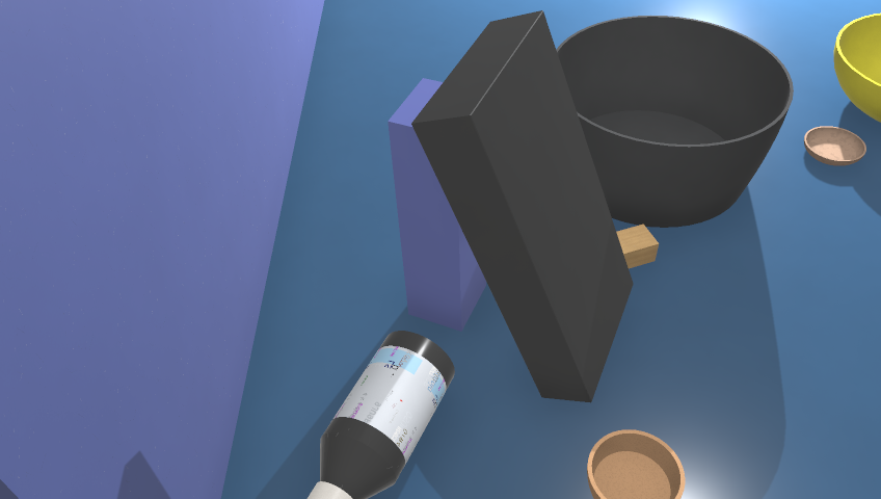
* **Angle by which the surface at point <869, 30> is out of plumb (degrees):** 17 degrees
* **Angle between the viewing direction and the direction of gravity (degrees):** 45 degrees
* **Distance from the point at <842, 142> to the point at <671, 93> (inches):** 6.9 inches
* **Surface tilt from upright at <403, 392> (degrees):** 63 degrees
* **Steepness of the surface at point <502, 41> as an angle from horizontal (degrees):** 22 degrees
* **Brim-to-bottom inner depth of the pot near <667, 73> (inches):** 4.0 inches
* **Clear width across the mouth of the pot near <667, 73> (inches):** 8.1 inches
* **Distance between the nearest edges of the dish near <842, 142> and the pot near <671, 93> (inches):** 2.3 inches
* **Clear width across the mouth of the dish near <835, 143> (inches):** 2.1 inches
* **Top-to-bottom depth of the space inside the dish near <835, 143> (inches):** 0.4 inches
